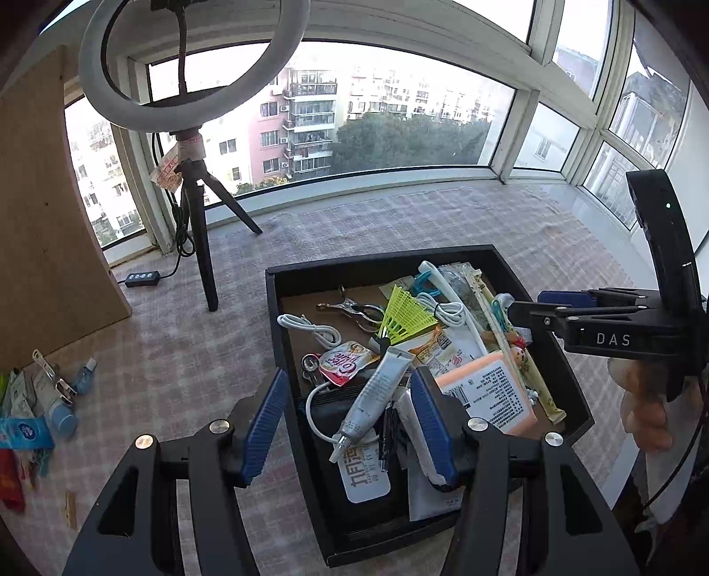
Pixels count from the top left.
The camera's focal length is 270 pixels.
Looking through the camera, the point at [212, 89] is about seven inches away.
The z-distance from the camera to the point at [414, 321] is eleven inches.
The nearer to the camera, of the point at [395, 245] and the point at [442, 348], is the point at [442, 348].
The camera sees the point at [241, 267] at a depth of fifteen inches.
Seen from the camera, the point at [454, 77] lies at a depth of sixteen inches.
